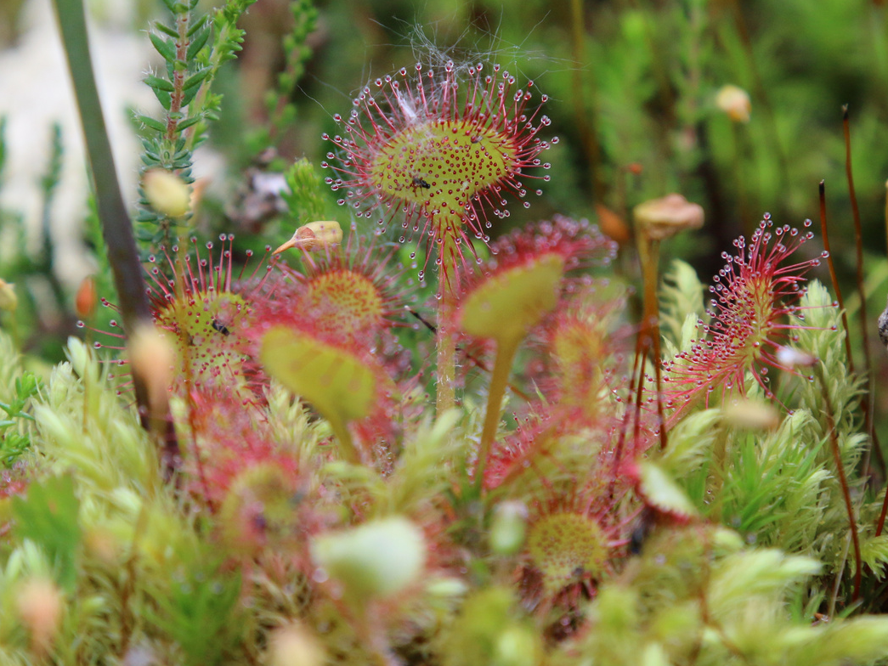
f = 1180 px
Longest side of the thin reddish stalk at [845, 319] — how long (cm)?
1.6 centimetres
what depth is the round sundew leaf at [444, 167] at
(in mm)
59 millimetres
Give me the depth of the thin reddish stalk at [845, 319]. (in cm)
6.4 centimetres
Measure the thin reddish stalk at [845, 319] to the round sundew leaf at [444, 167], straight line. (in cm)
2.4 centimetres
